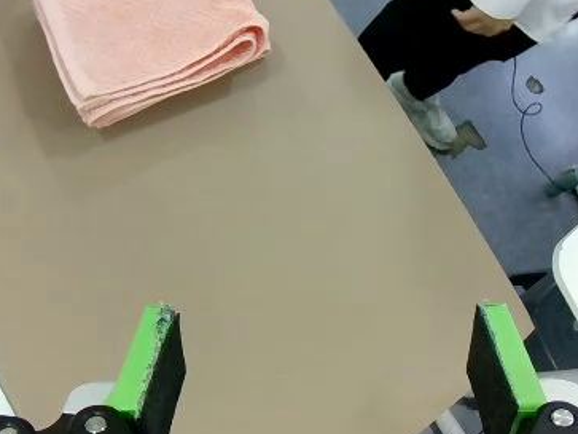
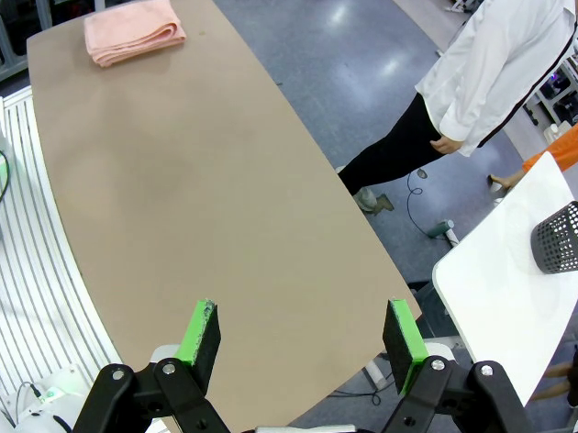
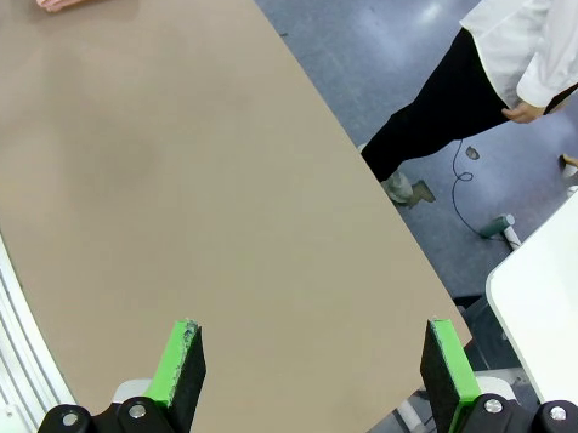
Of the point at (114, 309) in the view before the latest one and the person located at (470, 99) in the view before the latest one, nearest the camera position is the point at (114, 309) in the view before the latest one.
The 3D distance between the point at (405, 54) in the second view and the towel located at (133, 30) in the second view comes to two thousand five hundred thirty-two millimetres.
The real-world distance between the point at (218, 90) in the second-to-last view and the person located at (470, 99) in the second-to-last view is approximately six hundred seventy-five millimetres.
